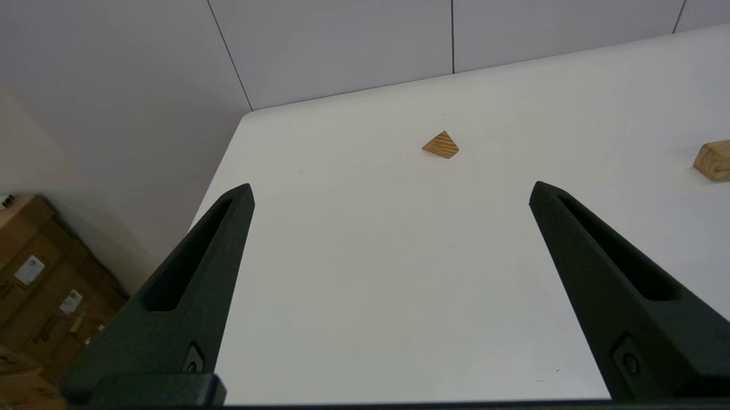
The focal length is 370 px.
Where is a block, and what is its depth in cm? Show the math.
Location: (713, 157)
Edge pixels: (711, 142), (711, 180)
Apparent span = 180 - 142 = 38 px
True span ≈ 3.9 cm
Depth = focal length · true span / apparent span = 370 · 3.9 / 38 = 38.0 cm
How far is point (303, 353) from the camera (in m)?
0.314
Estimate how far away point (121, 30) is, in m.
0.622
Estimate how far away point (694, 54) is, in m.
0.604
